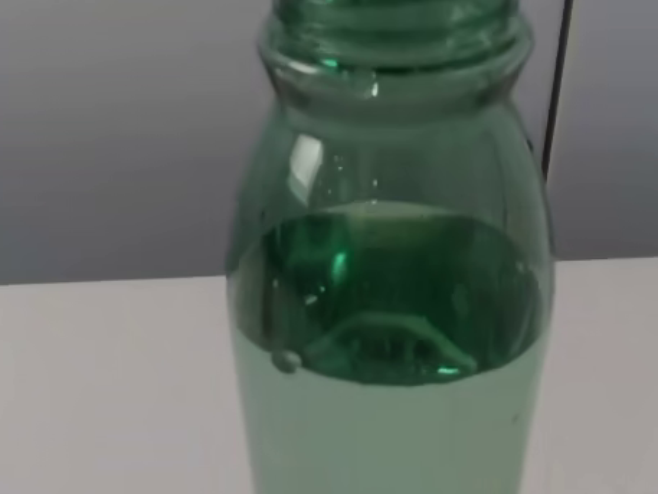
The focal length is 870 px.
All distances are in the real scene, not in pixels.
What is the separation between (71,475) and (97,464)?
0.011 m

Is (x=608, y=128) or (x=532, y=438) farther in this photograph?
(x=608, y=128)

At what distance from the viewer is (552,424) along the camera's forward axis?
0.379 m

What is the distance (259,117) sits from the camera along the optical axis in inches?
21.11

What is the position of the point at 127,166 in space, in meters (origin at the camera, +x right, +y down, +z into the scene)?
(-0.126, -0.051, 0.547)

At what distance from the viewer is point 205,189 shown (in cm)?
55.9

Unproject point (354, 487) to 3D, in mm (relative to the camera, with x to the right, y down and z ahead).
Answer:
(6, 52, 188)

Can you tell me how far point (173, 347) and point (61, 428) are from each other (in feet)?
0.228

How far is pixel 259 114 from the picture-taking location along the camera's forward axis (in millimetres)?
535

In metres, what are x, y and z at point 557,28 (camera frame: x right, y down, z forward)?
(0.130, -0.125, 0.516)

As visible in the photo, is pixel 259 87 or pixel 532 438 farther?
pixel 259 87

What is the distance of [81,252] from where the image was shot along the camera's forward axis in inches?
22.71

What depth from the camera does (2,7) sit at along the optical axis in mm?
489

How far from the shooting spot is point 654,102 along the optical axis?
21.40 inches

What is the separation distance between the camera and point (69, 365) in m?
0.415

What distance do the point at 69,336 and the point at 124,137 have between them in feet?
0.502

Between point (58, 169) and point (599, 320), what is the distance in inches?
13.04

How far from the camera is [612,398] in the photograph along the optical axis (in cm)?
39.4

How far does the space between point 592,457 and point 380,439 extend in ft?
0.700
